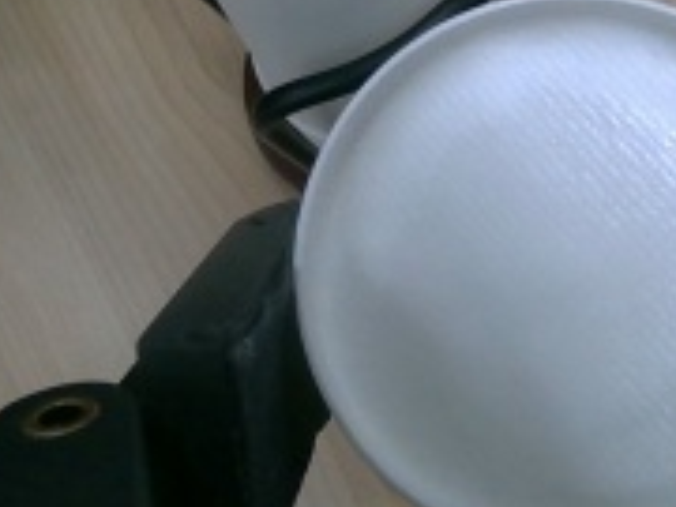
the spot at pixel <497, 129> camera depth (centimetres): 8
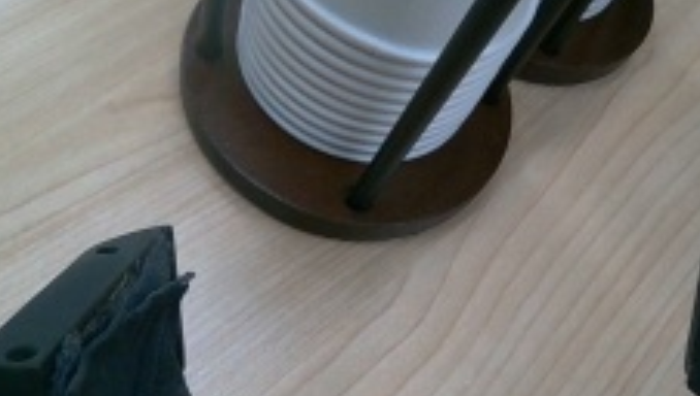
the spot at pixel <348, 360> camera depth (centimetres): 18
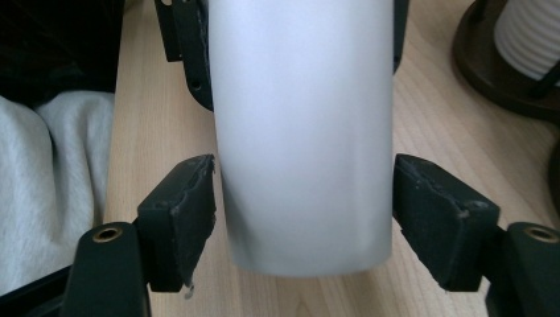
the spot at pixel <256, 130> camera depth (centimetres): 7
